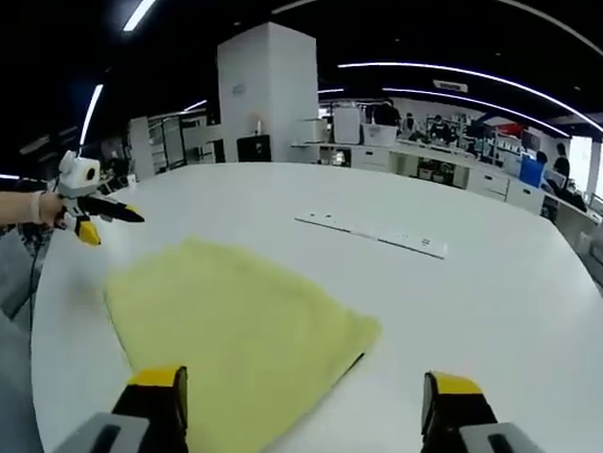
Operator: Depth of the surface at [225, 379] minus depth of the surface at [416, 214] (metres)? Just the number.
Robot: -0.341
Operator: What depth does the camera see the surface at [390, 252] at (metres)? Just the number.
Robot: 0.350
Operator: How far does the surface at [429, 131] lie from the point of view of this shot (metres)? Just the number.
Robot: 4.665
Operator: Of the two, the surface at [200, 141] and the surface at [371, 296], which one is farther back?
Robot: surface at [200, 141]
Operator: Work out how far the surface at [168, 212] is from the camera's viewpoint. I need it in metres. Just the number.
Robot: 0.607
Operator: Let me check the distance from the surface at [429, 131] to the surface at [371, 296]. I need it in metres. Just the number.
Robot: 5.785
